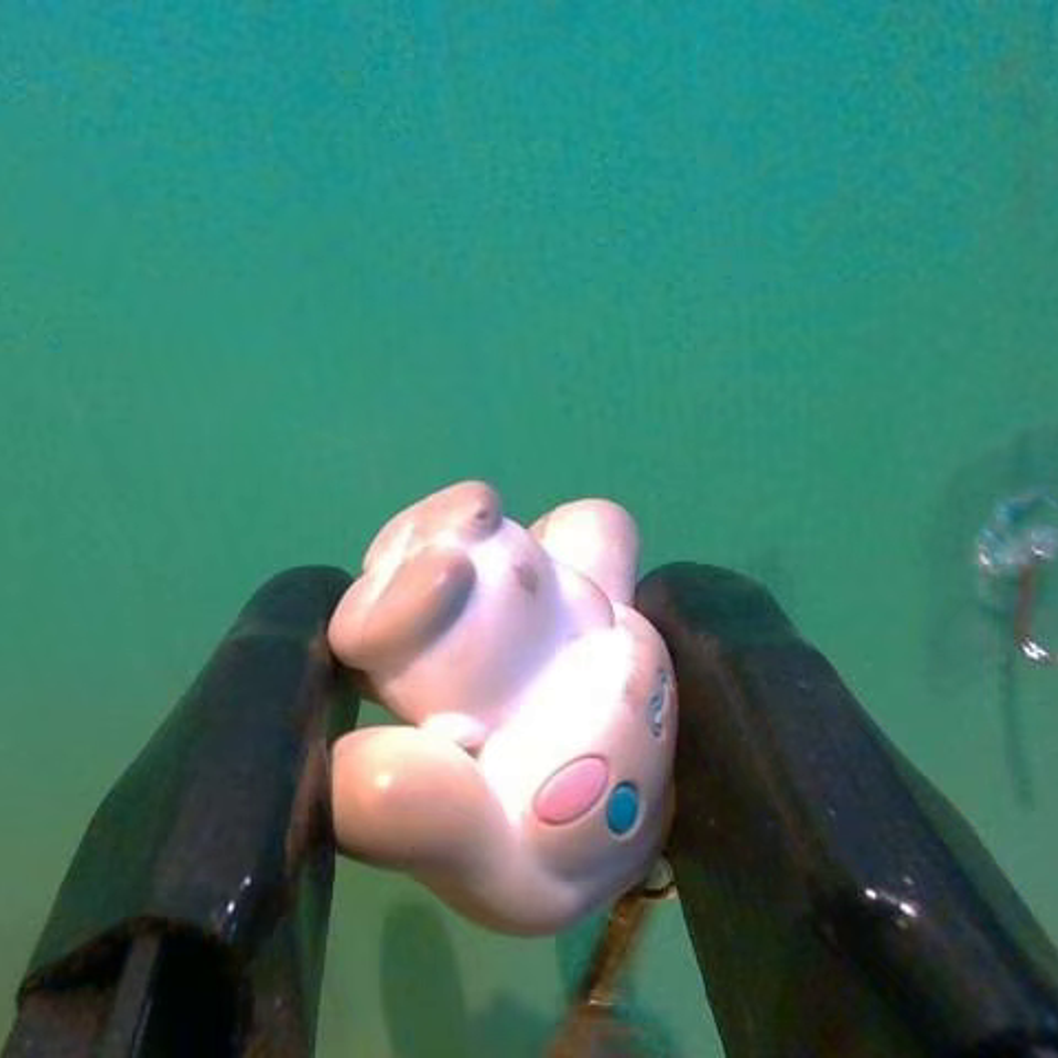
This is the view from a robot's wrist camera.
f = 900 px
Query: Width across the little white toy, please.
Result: Just about 2.6 cm.
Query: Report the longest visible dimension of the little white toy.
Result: Maybe 3.6 cm.
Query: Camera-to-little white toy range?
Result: The little white toy sits about 7.7 cm away.
